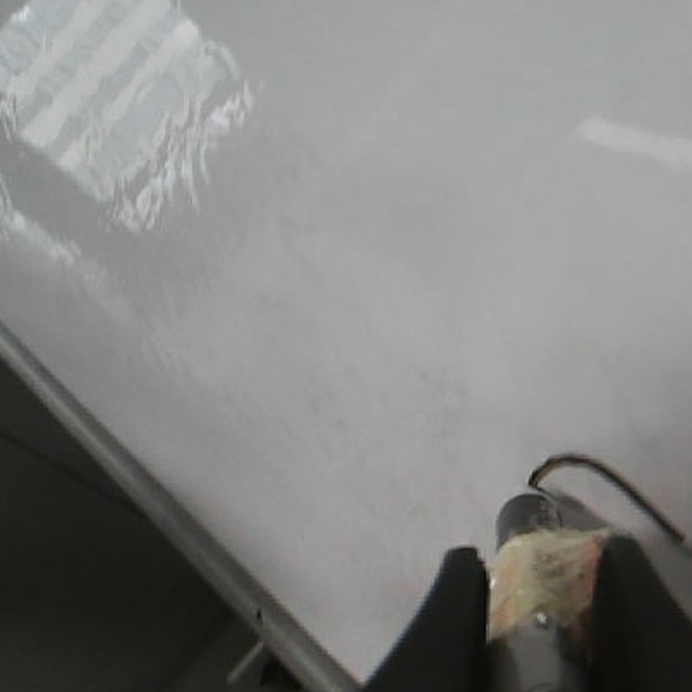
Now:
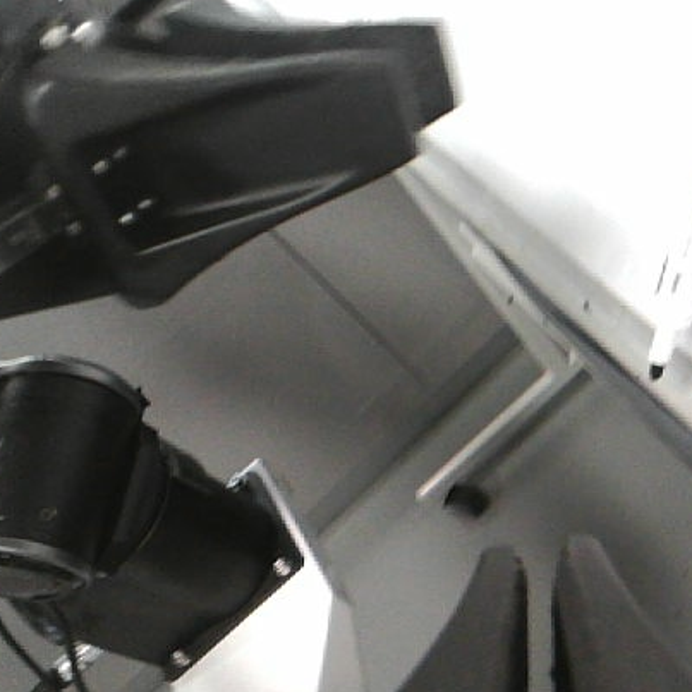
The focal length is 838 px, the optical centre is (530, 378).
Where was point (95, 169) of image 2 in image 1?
moved
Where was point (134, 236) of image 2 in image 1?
moved
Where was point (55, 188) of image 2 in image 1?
moved
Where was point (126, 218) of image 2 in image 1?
moved
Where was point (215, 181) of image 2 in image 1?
moved
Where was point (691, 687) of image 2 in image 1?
on the gripper
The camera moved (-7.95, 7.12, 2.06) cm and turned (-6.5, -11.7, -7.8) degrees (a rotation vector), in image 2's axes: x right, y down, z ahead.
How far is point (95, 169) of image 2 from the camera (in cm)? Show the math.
In image 1: it moved, so can't triangulate
Depth by eye ≈ 18.0 cm
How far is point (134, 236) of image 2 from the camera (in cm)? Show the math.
In image 1: it moved, so can't triangulate
Depth by eye ≈ 19.3 cm
